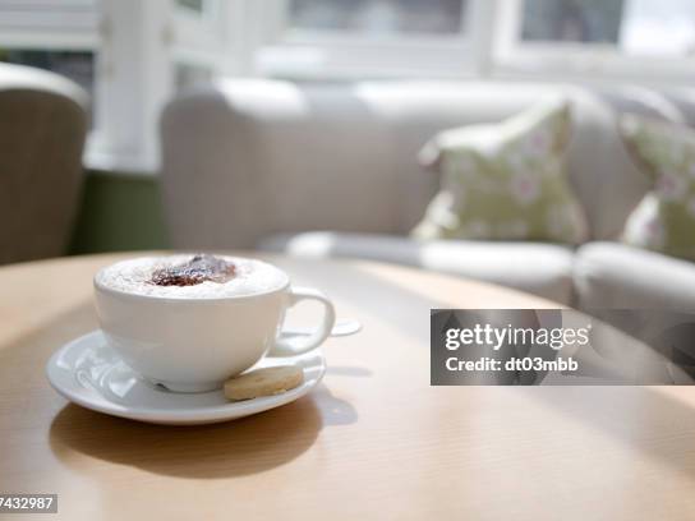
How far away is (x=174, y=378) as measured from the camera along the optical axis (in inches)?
21.4

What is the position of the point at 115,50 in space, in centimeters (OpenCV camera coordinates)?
(-70, -63, 212)

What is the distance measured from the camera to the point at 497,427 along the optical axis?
0.55 m

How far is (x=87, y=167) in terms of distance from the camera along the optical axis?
2195 millimetres

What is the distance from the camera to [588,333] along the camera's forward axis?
2.07 ft

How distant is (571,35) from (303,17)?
1060mm

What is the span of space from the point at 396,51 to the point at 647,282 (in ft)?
5.22

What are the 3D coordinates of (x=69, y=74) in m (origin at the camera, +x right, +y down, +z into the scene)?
(-0.87, -0.58, 2.21)

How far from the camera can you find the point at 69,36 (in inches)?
84.2

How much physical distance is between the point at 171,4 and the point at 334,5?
801 mm

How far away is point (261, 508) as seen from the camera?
1.43 ft

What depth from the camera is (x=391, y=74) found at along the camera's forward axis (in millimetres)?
2753

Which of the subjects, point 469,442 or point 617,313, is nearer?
point 469,442

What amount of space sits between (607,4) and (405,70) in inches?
31.7

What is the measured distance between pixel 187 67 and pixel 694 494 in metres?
2.28

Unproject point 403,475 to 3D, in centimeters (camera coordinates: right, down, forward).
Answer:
(4, 15, 48)

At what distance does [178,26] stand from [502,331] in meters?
1.94

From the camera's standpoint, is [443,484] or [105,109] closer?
[443,484]

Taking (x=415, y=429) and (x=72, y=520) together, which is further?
(x=415, y=429)

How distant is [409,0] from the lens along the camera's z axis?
9.00 feet

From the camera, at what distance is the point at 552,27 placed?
2.71m

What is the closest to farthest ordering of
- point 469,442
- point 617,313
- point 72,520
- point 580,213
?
point 72,520
point 469,442
point 617,313
point 580,213

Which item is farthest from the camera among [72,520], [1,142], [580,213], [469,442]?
[580,213]
